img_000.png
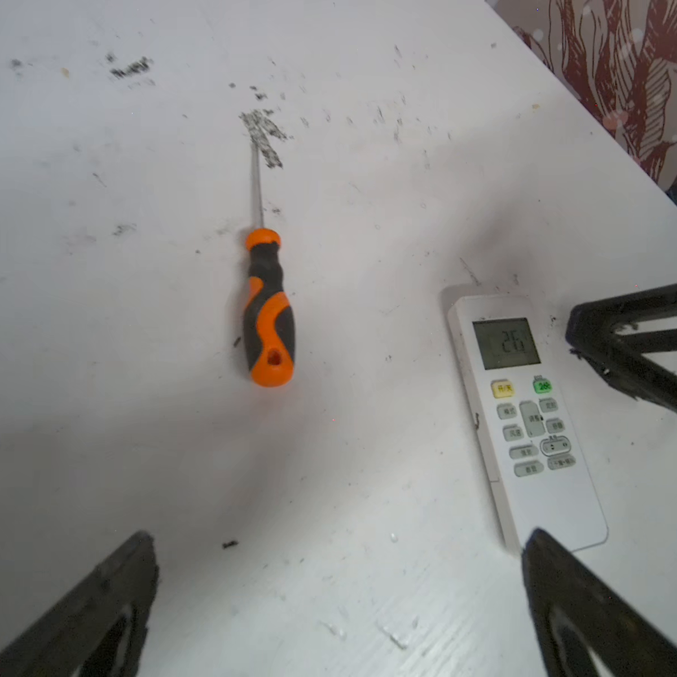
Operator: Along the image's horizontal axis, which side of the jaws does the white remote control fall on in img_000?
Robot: Right
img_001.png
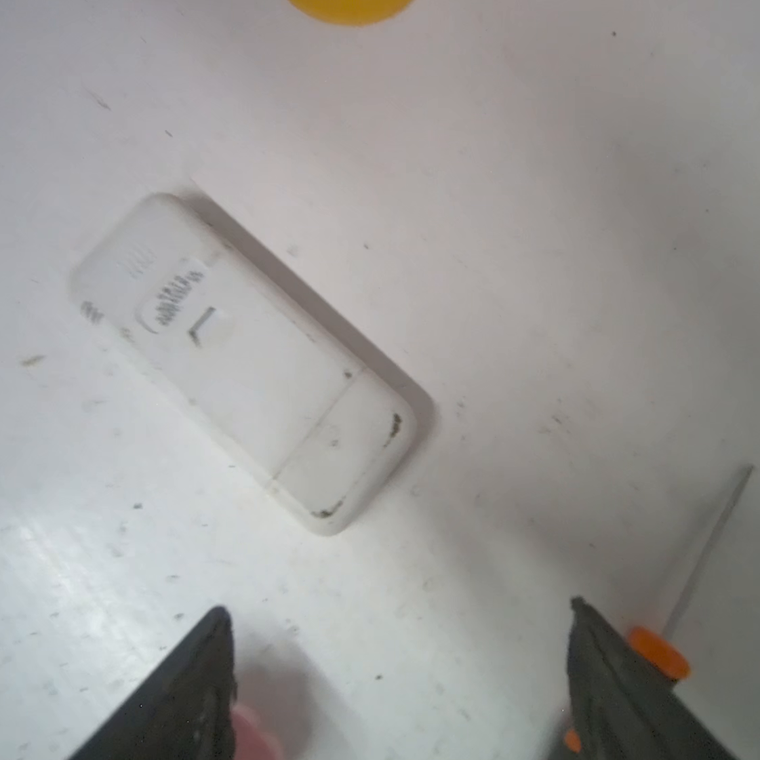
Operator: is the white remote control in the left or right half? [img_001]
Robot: Left
